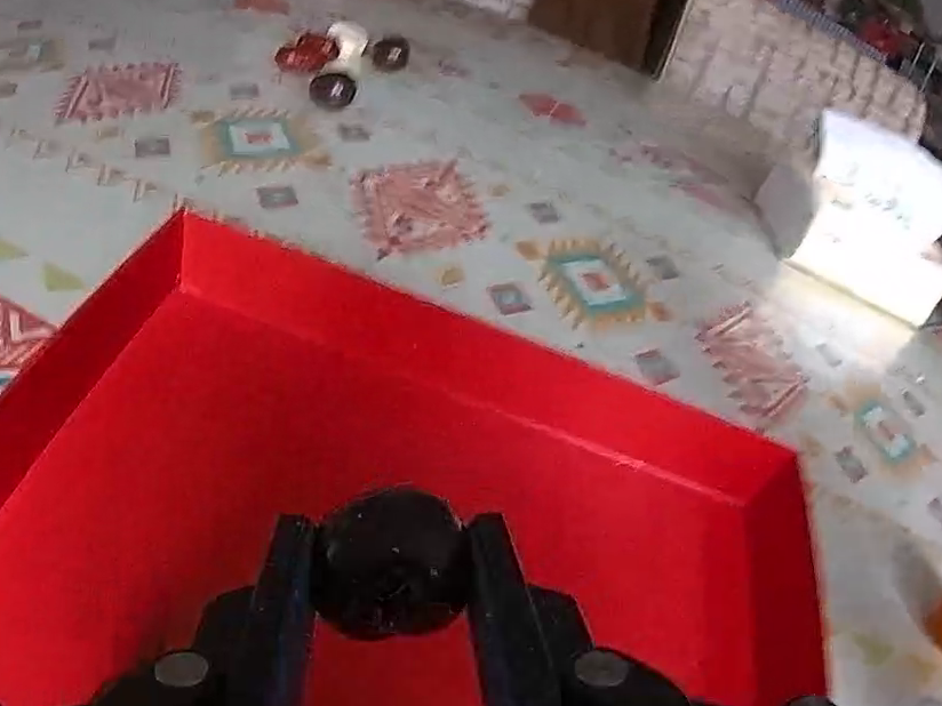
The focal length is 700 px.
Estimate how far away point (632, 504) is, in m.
0.23
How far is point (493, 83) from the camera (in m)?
0.49
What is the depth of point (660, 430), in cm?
22.9
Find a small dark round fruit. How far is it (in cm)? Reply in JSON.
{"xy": [391, 572], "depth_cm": 10.6}
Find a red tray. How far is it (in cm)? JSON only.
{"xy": [232, 382], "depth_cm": 22.2}
